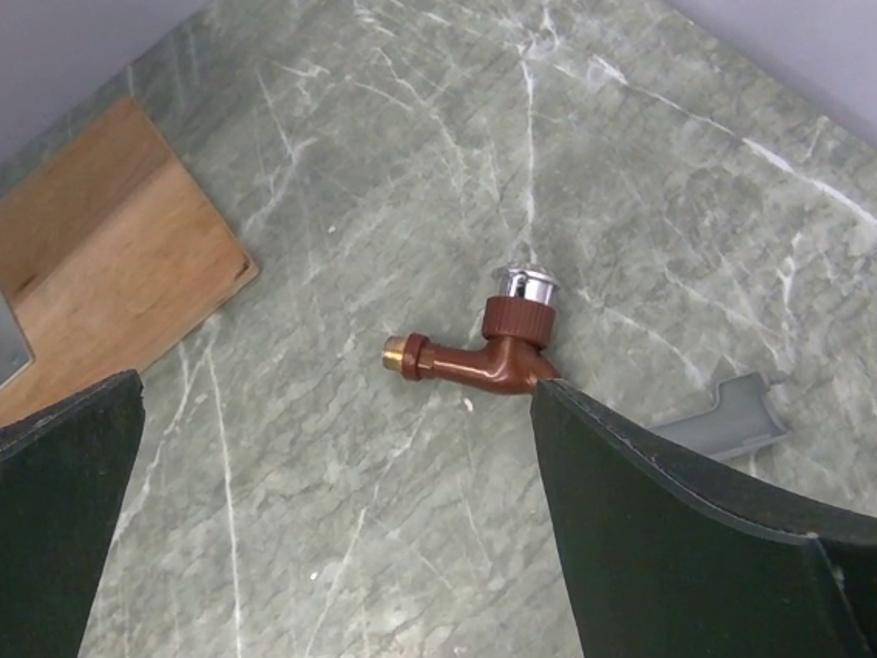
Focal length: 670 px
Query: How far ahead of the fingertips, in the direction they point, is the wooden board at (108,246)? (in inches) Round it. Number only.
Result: 11
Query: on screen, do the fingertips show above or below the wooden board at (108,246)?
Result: below
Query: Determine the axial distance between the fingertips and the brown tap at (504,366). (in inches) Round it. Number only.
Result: 5
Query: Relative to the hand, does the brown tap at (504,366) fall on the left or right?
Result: right
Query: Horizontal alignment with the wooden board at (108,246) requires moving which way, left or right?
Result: left
